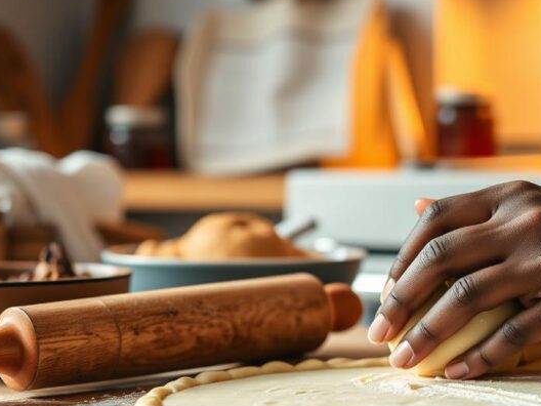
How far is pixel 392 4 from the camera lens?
8.49 feet

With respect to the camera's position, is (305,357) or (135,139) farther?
(135,139)

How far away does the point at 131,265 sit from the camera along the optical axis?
42.2 inches

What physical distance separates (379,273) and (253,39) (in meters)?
0.87

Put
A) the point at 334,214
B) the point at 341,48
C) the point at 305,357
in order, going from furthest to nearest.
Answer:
the point at 341,48, the point at 334,214, the point at 305,357

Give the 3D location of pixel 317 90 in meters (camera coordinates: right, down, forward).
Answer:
(0.11, -0.26, 2.58)

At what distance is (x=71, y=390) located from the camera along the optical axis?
2.75 ft

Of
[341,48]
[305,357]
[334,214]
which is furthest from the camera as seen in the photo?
[341,48]

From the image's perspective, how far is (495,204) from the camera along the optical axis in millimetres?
795

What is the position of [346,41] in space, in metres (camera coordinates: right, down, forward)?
(0.17, -0.36, 2.54)

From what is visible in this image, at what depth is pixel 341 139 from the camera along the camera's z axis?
2478 mm

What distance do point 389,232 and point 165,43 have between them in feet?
3.46

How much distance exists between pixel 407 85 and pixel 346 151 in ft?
0.71

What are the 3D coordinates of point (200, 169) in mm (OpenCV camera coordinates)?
(-165, -78, 2688)

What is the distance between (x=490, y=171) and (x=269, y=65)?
2.55 ft

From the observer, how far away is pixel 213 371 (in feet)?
2.78

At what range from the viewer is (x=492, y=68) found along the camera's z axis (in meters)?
2.59

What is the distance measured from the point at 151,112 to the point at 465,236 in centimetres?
195

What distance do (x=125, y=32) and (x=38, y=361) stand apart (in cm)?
240

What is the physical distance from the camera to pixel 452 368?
805 mm

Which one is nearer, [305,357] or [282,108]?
[305,357]

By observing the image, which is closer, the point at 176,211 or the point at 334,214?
the point at 334,214

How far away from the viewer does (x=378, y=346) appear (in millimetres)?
1063
